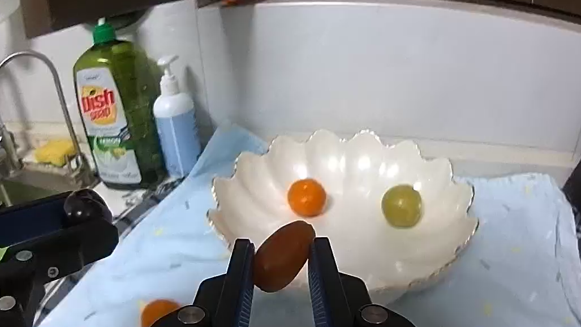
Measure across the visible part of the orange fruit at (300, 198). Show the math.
True size ≈ 4.9 cm
Edge pixels: (286, 198), (327, 198)
Size in pixels = 327 − 286 = 41 px
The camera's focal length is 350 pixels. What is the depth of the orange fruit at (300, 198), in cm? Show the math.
Distance from the camera = focal length × true size ÷ size in pixels = 350 × 4.9 ÷ 41 = 41.8 cm
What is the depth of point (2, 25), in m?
0.557
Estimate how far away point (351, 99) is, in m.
0.471
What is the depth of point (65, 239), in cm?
11.9
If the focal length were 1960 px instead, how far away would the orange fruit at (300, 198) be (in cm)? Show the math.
Distance from the camera = focal length × true size ÷ size in pixels = 1960 × 4.9 ÷ 41 = 234.2 cm
